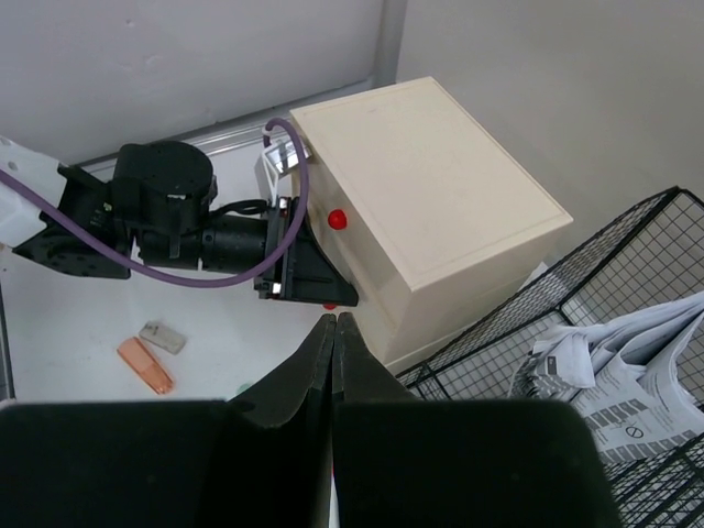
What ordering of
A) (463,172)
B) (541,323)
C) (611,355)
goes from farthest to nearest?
(541,323) → (463,172) → (611,355)

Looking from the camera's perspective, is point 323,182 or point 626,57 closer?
point 323,182

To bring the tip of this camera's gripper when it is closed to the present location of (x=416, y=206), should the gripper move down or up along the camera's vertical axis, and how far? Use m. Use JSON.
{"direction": "up", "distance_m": 0.071}

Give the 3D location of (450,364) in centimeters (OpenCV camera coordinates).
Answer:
(12.1, 12.2, 54.4)

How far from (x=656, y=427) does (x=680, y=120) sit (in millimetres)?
315

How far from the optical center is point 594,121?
1.694ft

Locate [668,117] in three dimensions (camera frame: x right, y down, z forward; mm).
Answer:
(323, -154, 442)

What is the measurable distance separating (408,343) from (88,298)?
42.2 cm

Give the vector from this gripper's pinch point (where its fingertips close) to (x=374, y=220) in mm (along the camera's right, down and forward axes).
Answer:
(22, -57, 207)

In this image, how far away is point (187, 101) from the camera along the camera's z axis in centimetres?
76.9

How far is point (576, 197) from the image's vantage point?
22.74 inches

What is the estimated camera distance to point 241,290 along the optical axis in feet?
1.91

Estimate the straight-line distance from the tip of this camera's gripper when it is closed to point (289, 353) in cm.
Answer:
40.8

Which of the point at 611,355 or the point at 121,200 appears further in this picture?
the point at 121,200

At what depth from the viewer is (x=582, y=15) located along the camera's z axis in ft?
1.59

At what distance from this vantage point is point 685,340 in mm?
299

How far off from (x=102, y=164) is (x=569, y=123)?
72.0 centimetres

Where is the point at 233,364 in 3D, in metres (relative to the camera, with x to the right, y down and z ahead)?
(-0.146, 0.118, 0.527)

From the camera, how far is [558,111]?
0.56 m

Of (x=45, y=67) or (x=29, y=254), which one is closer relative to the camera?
(x=29, y=254)

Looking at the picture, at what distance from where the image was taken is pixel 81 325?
53.8 cm

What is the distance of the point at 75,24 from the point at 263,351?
52.6cm

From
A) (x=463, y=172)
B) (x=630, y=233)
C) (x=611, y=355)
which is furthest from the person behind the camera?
(x=630, y=233)

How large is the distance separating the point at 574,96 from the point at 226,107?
595mm

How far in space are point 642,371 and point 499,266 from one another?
12.8 cm

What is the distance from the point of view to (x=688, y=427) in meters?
0.29

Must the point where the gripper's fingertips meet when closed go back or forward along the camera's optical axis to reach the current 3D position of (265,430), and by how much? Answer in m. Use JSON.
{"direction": "back", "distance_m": 0.107}
